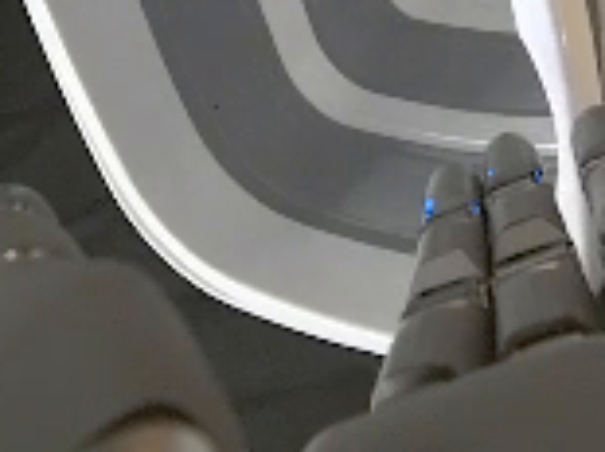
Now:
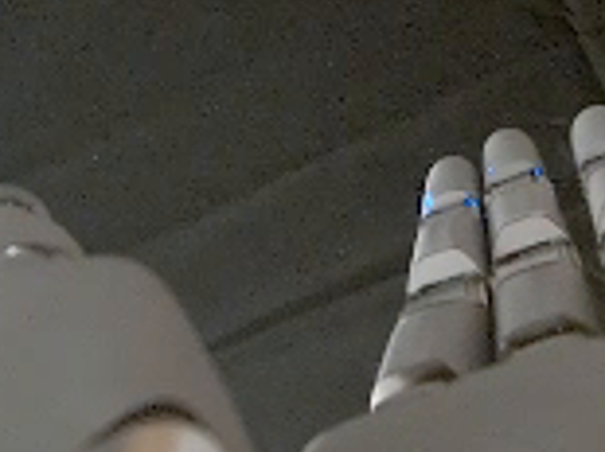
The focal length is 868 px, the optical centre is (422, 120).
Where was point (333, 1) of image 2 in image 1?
out of view
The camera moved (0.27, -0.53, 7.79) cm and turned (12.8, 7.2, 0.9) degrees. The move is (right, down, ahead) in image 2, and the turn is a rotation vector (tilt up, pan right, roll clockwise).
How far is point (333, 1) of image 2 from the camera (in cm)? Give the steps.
Same point in image 1: out of view, so can't triangulate
Depth ≈ 64.5 cm
